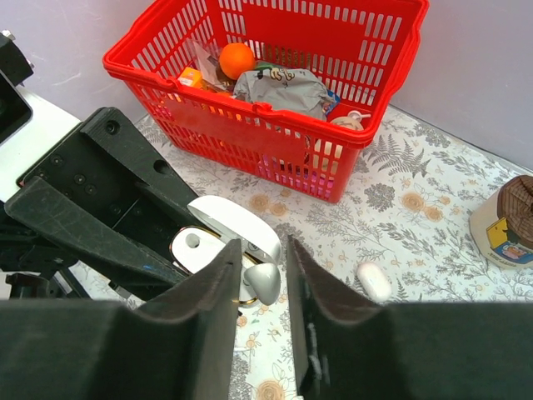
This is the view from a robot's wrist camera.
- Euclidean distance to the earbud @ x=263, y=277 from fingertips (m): 0.014
